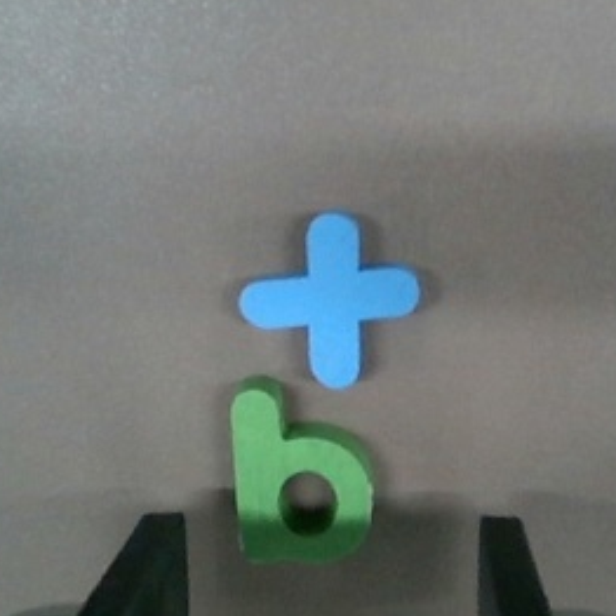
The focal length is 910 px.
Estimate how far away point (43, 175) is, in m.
0.158
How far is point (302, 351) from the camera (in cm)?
16.2
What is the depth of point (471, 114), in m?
0.154
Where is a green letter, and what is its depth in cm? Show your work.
Position in the image: (271, 452)
Edge pixels: (236, 472), (370, 464)
Span in pixels = √((370 − 236)² + (472 − 464)²) = 134 px
Physical span ≈ 2.4 cm
Depth = focal length × physical span / span in pixels = 910 × 2.4 / 134 = 16.3 cm
